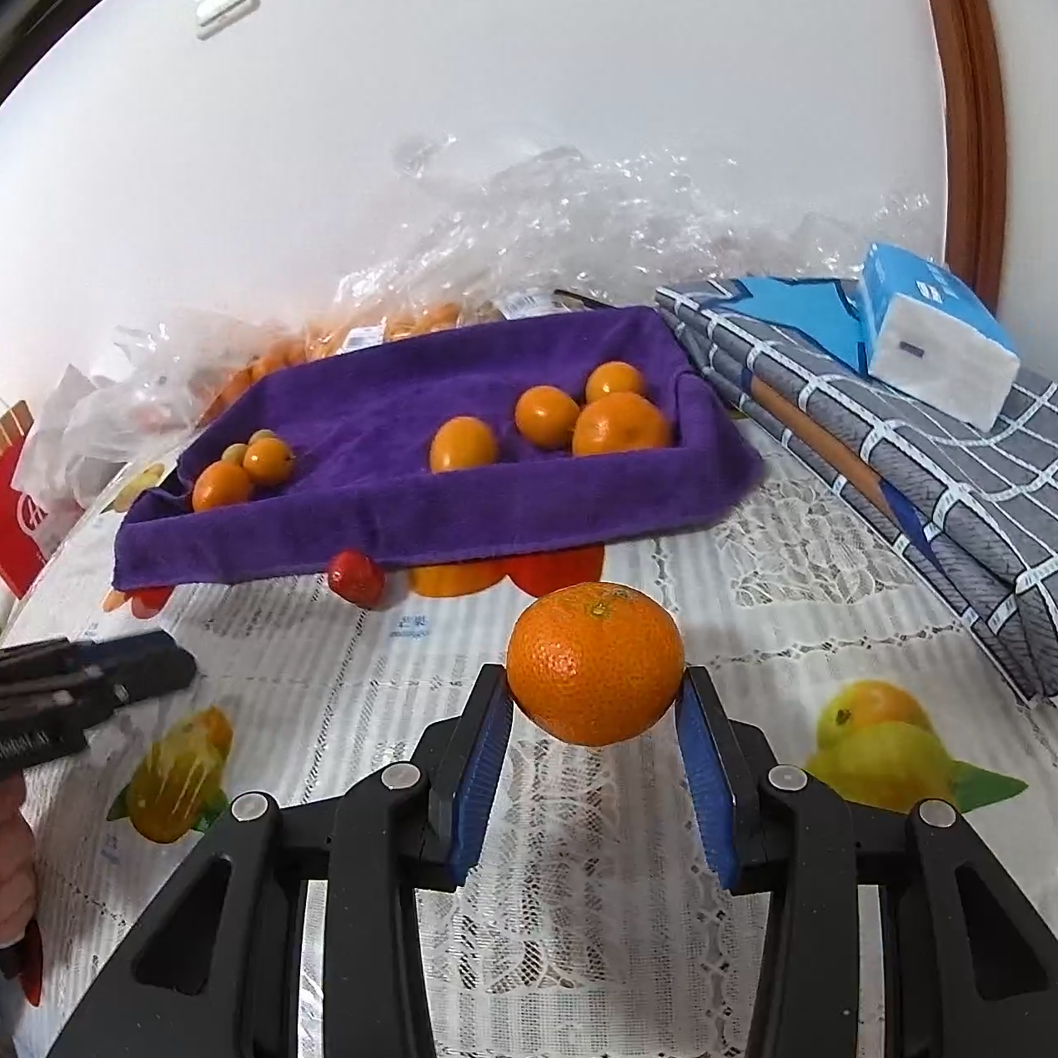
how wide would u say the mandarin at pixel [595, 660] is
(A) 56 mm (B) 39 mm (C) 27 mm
B
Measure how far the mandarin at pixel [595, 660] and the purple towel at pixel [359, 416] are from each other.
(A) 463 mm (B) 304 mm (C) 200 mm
B
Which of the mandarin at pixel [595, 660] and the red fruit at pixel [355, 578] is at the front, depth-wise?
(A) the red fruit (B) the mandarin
B
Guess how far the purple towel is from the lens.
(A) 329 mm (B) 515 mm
A
